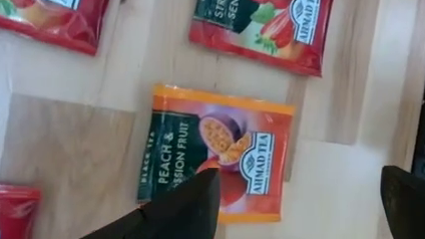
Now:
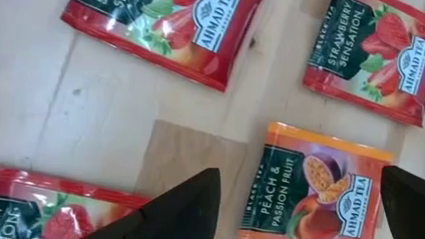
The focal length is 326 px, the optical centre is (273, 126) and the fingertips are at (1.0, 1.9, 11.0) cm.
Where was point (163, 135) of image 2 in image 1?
[25, 112]
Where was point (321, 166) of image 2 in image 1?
[219, 126]
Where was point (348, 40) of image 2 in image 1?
out of view
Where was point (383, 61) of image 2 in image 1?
[275, 11]
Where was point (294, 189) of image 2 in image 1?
[192, 154]
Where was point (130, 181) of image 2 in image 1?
out of view
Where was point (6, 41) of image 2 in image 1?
out of view
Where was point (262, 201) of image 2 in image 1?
[158, 171]
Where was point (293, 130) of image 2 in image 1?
[184, 91]
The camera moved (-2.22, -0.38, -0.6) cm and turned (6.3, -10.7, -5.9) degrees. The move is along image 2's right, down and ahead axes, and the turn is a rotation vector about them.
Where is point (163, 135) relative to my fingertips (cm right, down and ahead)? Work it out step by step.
Same point in image 1: (25, 112)
Lens distortion: small
Corrected for the turn = (25, 112) rotated by (-6.3, 10.7, 5.9) degrees = (111, 128)
Shift in x = 111 − 163 = -52 px
Pixels from centre = 111 − 273 = -162 px
Depth = (focal length × move right − pixels from centre × move ahead) / shift = (326 × (-2.22) − (-162) × (-0.6)) / (-52) = (-723.72 − 97.2) / (-52) = -820.92 / (-52) = 15.8 cm
Right of the camera = (x − centre x) × depth / focal length = (163 − 273) × 15.8 / 326 = -5.3 cm
Down from the camera = (y − centre y) × depth / focal length = (135 − 126) × 15.8 / 326 = 0.4 cm
Offset = (right, down, depth) − fingertips = (-5.3, 0.4, 15.8) − (1.0, 1.9, 11.0) = (-6.3, -1.5, 4.8) cm
Between the fingers? no
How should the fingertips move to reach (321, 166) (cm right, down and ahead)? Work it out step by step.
Same point in image 1: (219, 126)
Lens distortion: small
Corrected for the turn = (219, 126) rotated by (-6.3, 10.7, 5.9) degrees = (279, 159)
Shift in x = 279 − 321 = -42 px
Pixels from centre = 279 − 273 = 6 px
Depth = (focal length × move right − pixels from centre × move ahead) / shift = (326 × (-2.22) − 6 × (-0.6)) / (-42) = (-723.72 − (-3.6)) / (-42) = -720.12 / (-42) = 17.1 cm
Right of the camera = (x − centre x) × depth / focal length = (321 − 273) × 17.1 / 326 = 2.5 cm
Down from the camera = (y − centre y) × depth / focal length = (166 − 126) × 17.1 / 326 = 2.1 cm
Offset = (right, down, depth) − fingertips = (2.5, 2.1, 17.1) − (1.0, 1.9, 11.0) = (1.5, 0.2, 6.1) cm
Between the fingers? no
